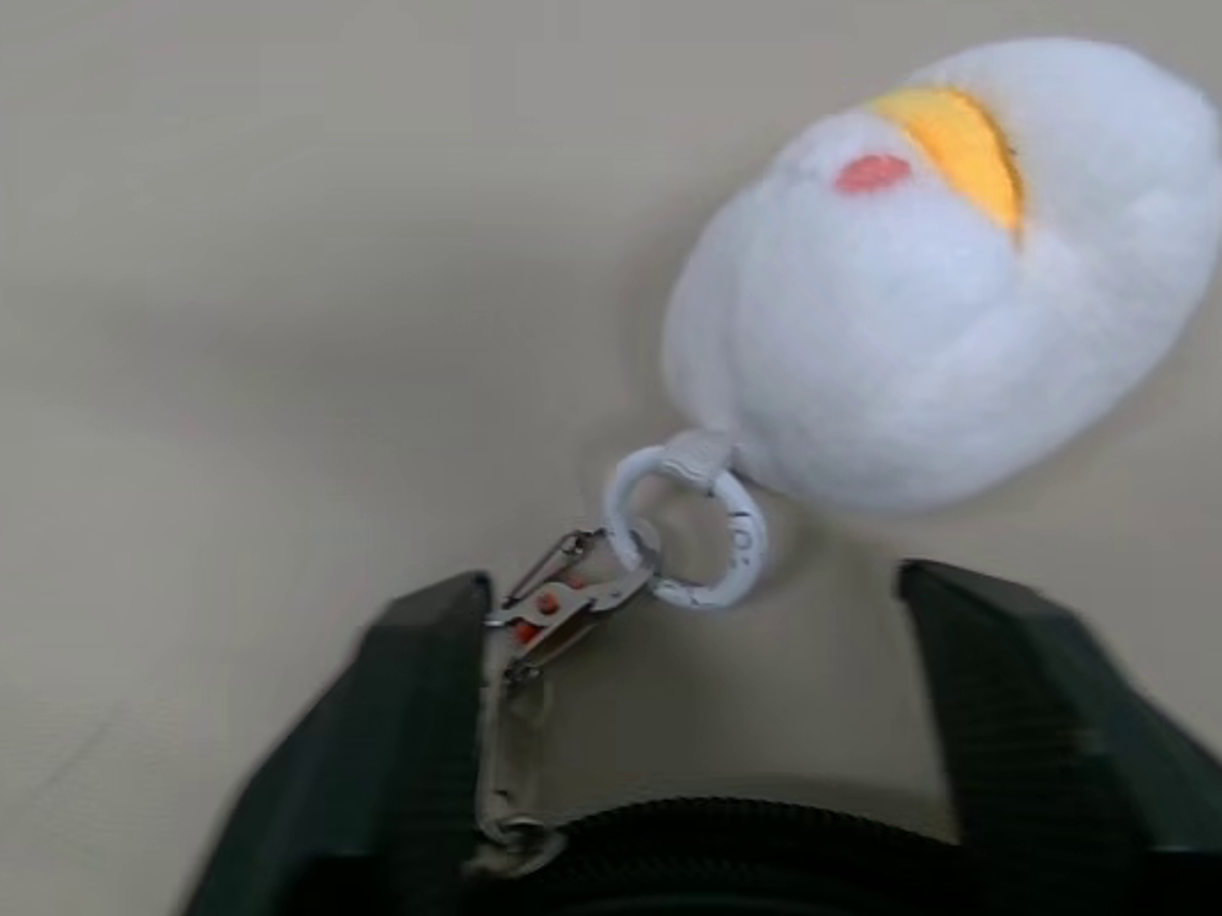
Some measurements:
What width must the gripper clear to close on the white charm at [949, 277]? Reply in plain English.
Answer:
The white charm at [949, 277]: about 6.1 centimetres.
